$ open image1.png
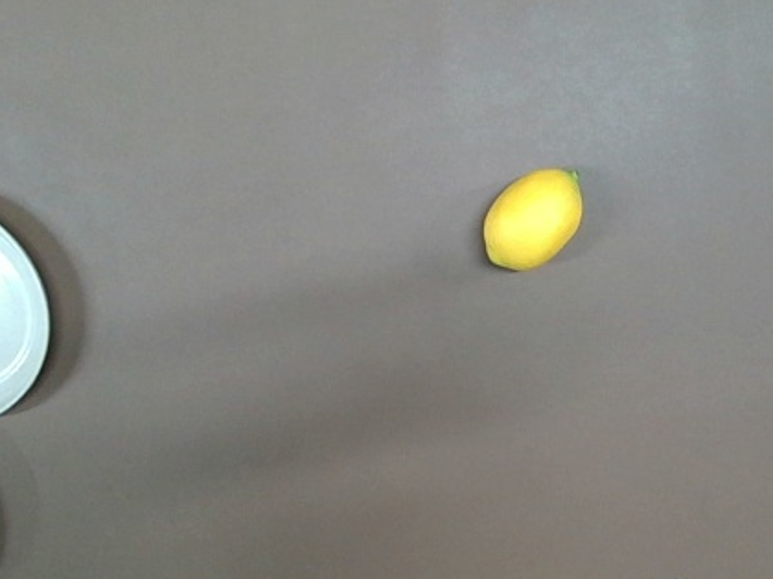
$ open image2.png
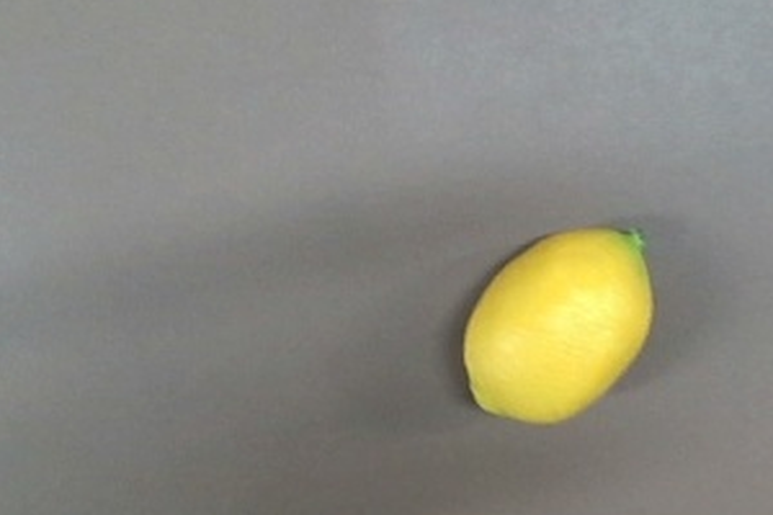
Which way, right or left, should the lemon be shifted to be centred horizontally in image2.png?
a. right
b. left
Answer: b.
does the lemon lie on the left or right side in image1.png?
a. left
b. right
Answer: b.
